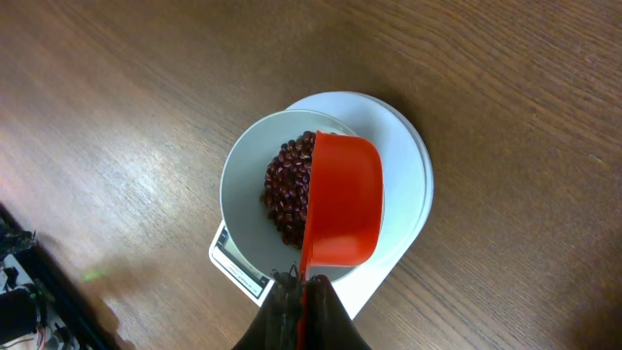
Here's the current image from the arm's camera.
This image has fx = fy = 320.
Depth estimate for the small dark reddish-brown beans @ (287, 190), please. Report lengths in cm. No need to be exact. About 25 cm.
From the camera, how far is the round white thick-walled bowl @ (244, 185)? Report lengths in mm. About 250 mm.
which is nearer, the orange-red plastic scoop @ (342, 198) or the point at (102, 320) The orange-red plastic scoop @ (342, 198).
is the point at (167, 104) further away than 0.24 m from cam Yes.
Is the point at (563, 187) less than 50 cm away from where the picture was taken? Yes.
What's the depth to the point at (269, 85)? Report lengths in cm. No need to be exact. About 31 cm.
